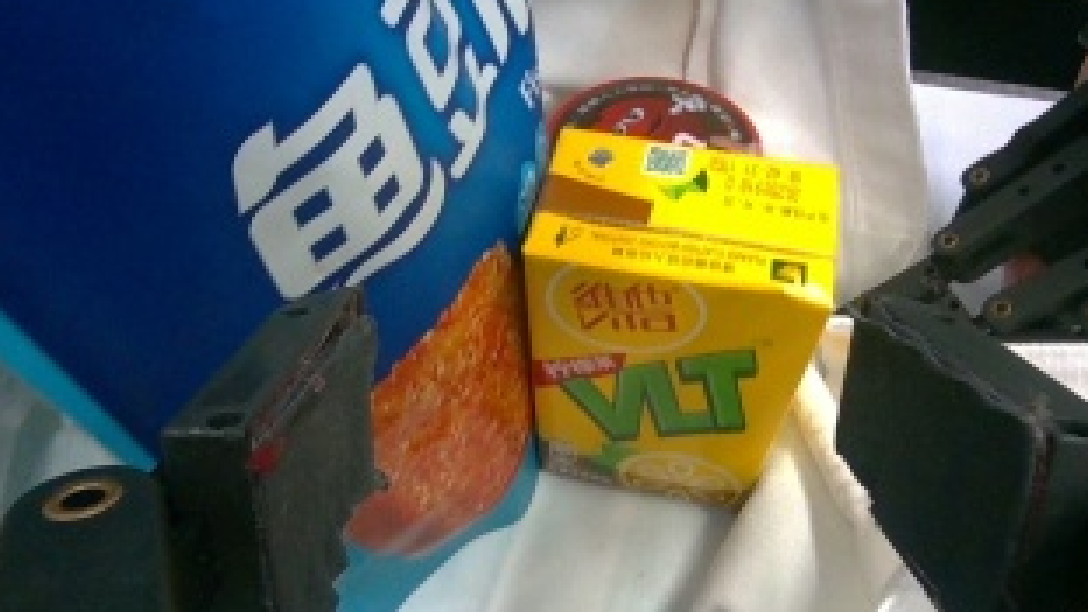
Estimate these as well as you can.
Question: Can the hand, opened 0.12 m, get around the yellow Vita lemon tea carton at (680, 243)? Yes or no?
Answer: Yes.

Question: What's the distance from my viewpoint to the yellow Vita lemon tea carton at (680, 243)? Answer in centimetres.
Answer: 15.6 cm.

